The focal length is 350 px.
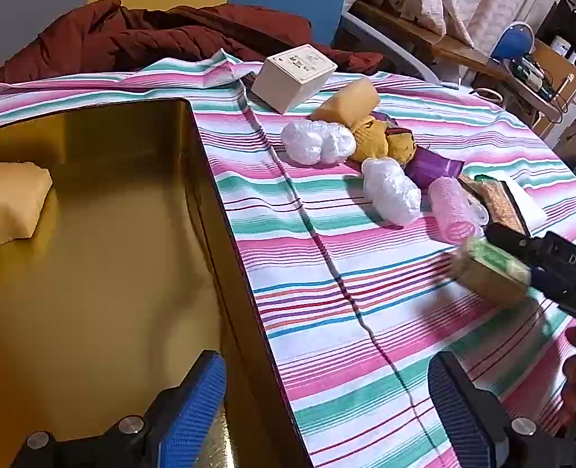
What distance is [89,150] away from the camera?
0.818 ft

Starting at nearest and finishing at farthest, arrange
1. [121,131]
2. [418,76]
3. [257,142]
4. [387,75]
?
[121,131] → [257,142] → [387,75] → [418,76]

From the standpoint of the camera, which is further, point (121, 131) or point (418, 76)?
point (418, 76)

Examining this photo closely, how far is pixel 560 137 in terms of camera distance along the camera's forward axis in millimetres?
1822

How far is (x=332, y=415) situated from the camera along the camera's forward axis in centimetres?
17.2

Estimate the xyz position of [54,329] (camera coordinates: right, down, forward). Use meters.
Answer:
(-0.142, 0.053, 0.169)

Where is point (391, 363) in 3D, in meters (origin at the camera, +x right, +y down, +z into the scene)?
(0.064, 0.081, 0.201)

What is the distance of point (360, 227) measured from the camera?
281 mm

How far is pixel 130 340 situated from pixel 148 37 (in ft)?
1.502

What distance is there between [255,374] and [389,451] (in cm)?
8.9

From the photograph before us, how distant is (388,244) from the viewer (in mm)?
277

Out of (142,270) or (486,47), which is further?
(486,47)

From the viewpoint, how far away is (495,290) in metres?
0.253

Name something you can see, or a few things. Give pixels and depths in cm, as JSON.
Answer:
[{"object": "yellow sponge", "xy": [347, 103], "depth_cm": 33.1}, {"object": "white box", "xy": [295, 75], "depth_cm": 34.5}, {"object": "dark red jacket", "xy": [164, 35], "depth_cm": 44.9}, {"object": "gold tin tray", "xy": [117, 271], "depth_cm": 20.6}, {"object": "pink hair roller", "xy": [452, 207], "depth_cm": 29.3}]

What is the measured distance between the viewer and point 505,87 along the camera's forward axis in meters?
1.471

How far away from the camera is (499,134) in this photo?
562mm

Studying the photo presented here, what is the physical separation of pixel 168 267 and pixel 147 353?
0.060 metres

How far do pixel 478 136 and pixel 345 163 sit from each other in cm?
32.8
